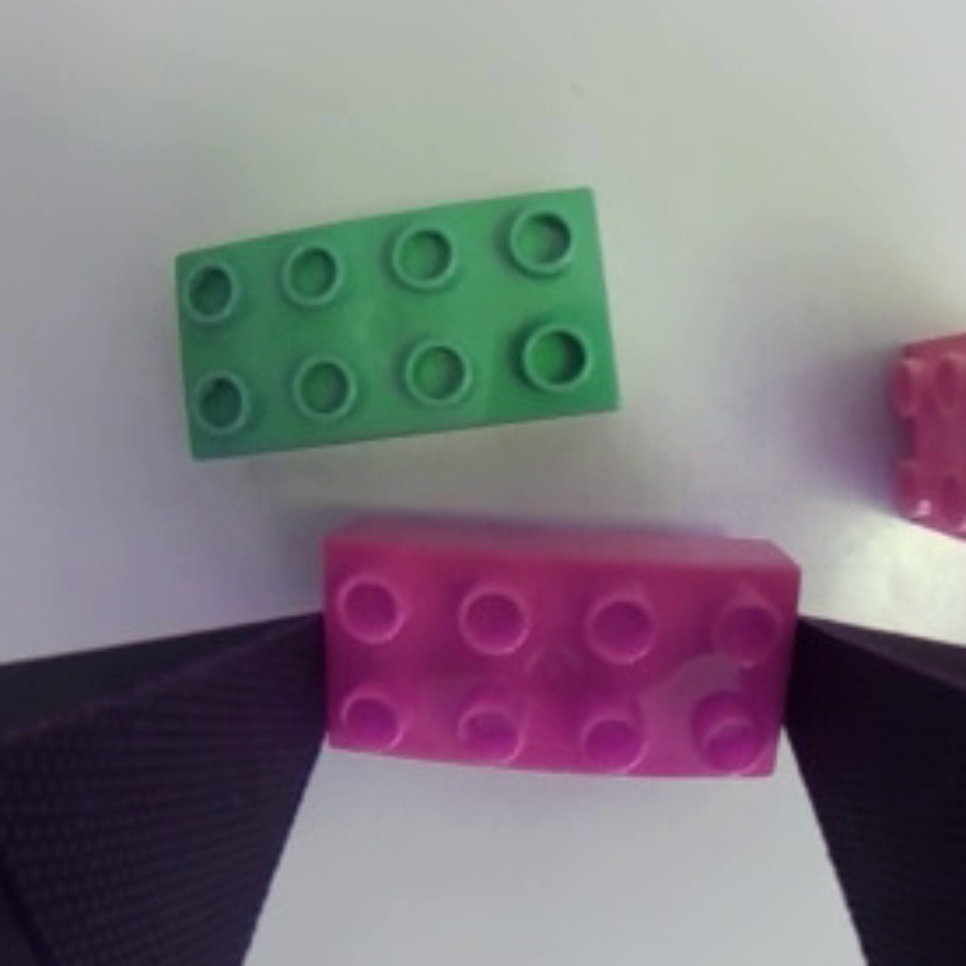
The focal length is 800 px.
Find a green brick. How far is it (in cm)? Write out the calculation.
Pixel: (397, 316)
Edges: (379, 215), (407, 434)
Apparent size = sqrt((407 - 379)**2 + (434 - 215)**2) = 221 px
True size ~ 3.1 cm
Distance = focal length * true size / apparent size = 800 * 3.1 / 221 = 11.2 cm
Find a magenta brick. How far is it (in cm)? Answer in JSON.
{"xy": [554, 649], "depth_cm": 10.3}
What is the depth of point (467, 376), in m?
0.105
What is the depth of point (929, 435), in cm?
11.5
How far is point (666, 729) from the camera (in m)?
0.103
